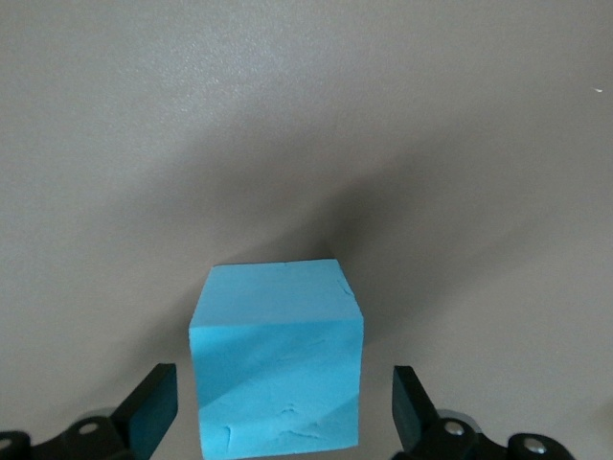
[request] Find the gripper-frame vertical offset from the pointing axis to the block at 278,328. Report lengths in cm. Answer in JSON. Use signs: + is up.
[reply] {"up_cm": 3.3}
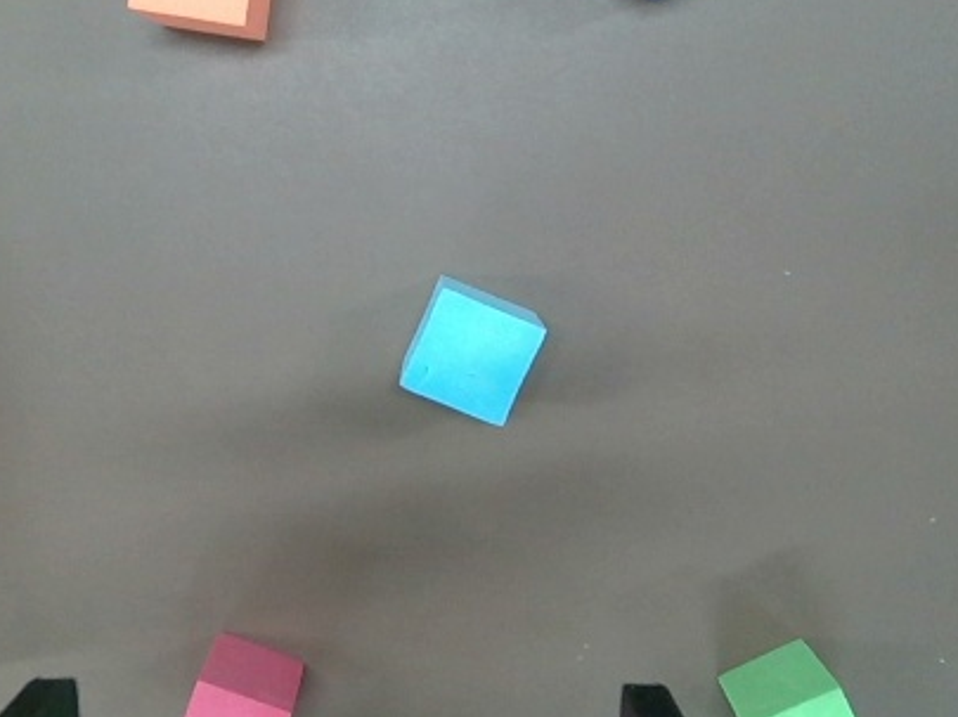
[request] Find the gripper-frame vertical offset from the pointing axis to the small sky-blue foam cube at 476,346. Report lengths in cm. Answer in JSON. Use signs: + is up.
[reply] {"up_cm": 3.9}
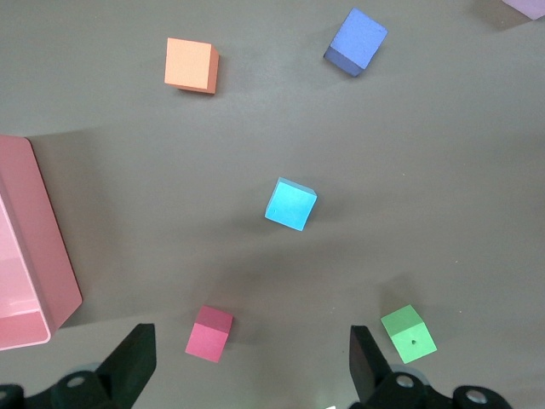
[request] Find the gripper-frame vertical offset from the pointing axis to the small sky-blue foam cube at 292,200. Report lengths in cm. Answer in JSON. Use signs: + is up.
[reply] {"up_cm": 4.4}
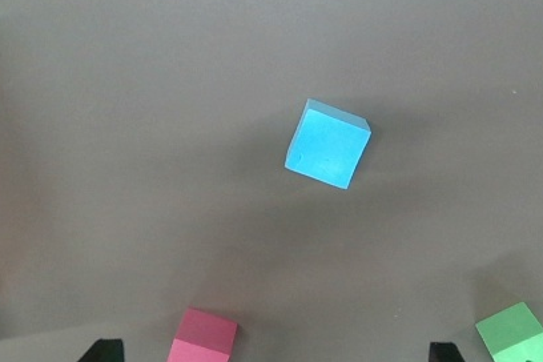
[request] Find the gripper-frame vertical offset from the pointing axis to the small sky-blue foam cube at 329,140. Report lengths in cm. Answer in JSON. Count up as positive.
[reply] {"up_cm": 5.2}
